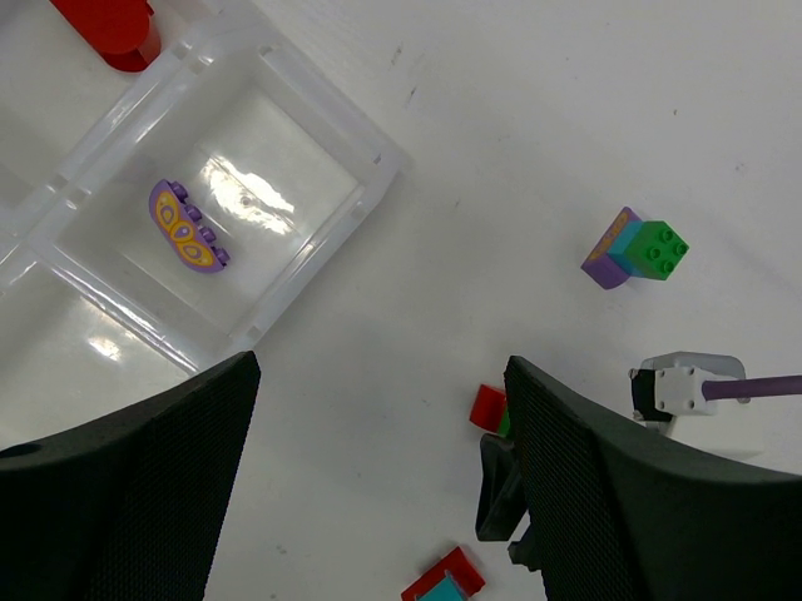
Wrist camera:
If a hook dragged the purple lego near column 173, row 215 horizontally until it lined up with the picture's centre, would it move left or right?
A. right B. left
A
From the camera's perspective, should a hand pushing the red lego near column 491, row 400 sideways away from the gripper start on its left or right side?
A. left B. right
A
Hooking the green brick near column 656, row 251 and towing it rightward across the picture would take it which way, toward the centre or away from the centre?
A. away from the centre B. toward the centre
A
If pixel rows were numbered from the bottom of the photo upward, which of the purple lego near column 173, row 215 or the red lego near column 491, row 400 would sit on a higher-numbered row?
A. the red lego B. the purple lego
B
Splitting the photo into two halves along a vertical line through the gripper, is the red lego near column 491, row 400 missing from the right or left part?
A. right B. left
B
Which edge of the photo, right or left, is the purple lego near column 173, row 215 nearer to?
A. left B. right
A
